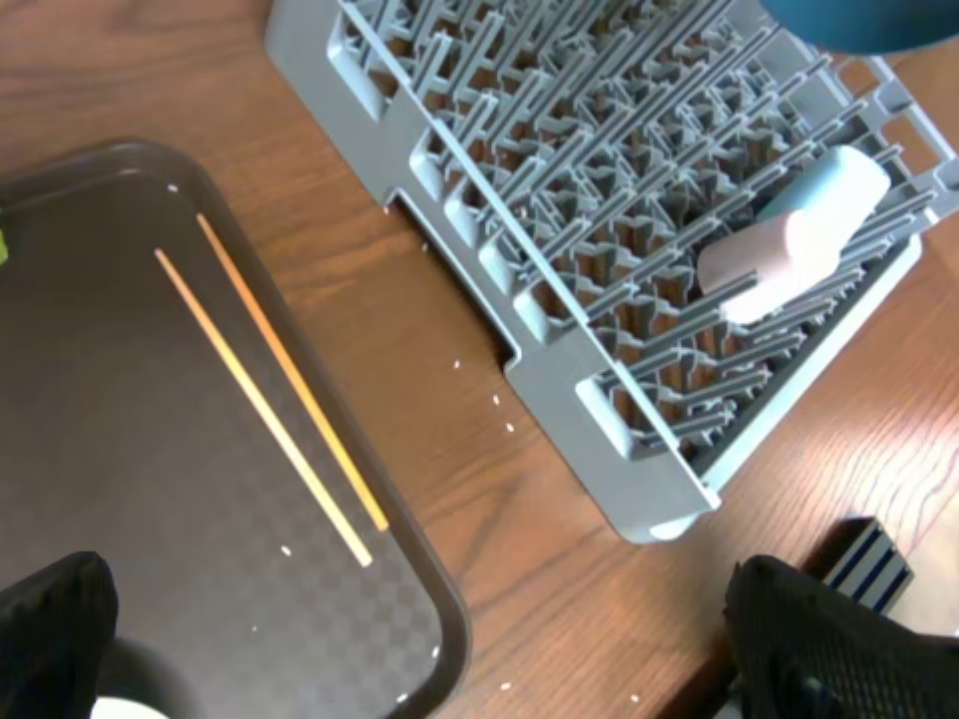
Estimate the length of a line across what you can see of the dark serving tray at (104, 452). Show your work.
Real size ≈ 31.2 cm
Edges: (125, 144), (125, 646)
Size in the image = 646 - 144 = 502 px
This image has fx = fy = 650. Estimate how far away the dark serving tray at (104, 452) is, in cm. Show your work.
Distance from the camera = focal length · real size / size in the image = 650 · 31.2 / 502 = 40.4 cm
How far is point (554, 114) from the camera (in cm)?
57.2
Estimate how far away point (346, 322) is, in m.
0.455
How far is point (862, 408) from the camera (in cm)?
61.3
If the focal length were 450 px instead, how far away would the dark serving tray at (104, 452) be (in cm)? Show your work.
Distance from the camera = focal length · real size / size in the image = 450 · 31.2 / 502 = 28.0 cm
